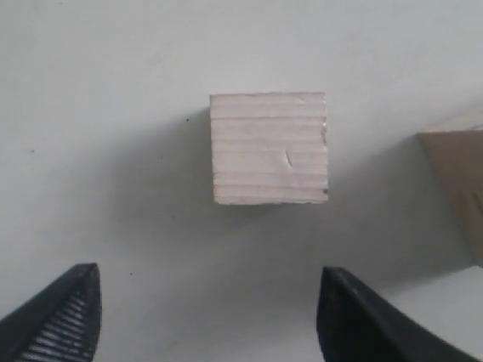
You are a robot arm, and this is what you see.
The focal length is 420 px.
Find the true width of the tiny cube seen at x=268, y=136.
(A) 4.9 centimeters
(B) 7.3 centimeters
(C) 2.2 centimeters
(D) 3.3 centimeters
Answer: (A)
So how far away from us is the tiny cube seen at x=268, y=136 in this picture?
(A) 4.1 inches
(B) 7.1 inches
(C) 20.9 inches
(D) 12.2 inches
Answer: (B)
